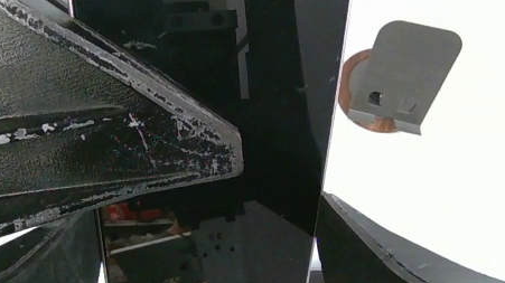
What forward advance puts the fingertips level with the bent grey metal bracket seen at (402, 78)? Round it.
8 inches
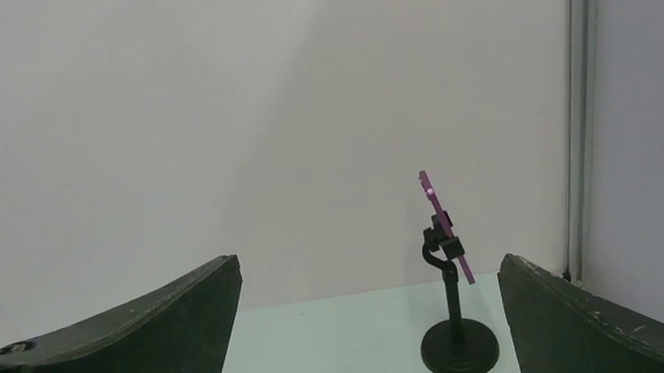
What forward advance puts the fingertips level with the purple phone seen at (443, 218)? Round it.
10 inches
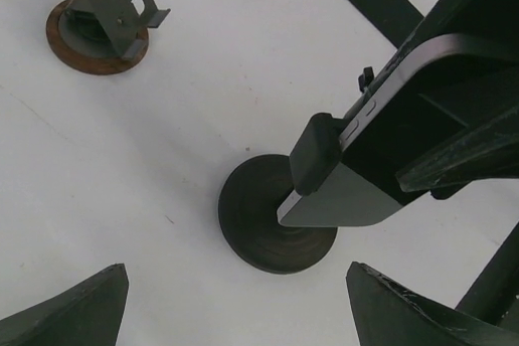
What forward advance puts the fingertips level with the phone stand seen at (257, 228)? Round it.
5 inches
